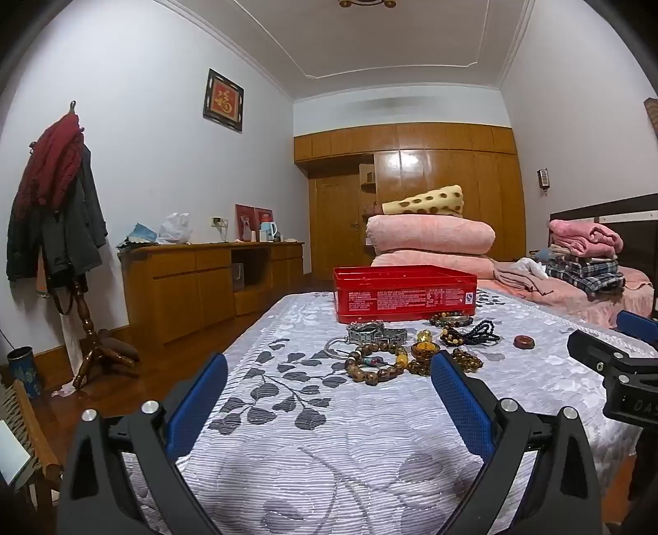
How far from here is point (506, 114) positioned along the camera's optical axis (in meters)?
2.628

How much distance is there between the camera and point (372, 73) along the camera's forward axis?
112.52 inches

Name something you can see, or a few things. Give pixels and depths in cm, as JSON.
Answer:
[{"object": "quilted cover", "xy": [313, 445], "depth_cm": 12.9}, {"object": "metal watch", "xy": [366, 331], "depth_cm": 30.2}]

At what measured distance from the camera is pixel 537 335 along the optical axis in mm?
256

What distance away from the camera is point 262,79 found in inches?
106.25

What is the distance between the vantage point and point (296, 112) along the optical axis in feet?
12.188

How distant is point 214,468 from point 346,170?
14.539 ft

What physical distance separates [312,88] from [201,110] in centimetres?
228.8

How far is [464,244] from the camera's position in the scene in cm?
106.9

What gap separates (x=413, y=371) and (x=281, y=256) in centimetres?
256.5

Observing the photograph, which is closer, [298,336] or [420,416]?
[420,416]

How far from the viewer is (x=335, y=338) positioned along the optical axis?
0.309 metres

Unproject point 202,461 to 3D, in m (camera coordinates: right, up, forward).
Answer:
(-0.072, -0.104, 0.104)

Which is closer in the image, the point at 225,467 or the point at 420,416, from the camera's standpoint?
the point at 225,467

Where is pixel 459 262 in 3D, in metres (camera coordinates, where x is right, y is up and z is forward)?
(0.620, 0.084, 1.089)

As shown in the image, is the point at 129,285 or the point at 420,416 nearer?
the point at 420,416

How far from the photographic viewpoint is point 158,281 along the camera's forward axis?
50.97 inches

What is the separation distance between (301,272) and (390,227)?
7.004ft
